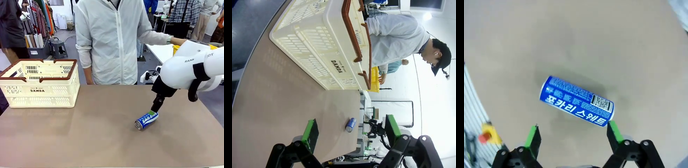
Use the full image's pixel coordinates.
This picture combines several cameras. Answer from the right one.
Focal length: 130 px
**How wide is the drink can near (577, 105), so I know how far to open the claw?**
4.6 cm

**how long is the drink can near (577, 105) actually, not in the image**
12.9 cm

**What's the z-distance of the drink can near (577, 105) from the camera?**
20.0 cm

